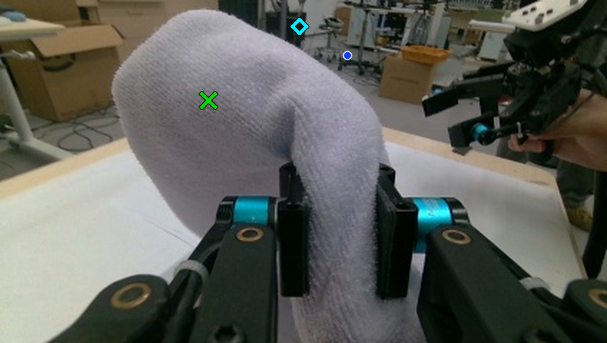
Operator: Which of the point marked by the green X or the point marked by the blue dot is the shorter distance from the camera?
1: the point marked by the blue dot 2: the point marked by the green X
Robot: 2
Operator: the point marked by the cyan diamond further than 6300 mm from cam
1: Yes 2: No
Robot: 2
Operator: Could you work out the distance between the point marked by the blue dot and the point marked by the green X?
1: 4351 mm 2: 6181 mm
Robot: 1
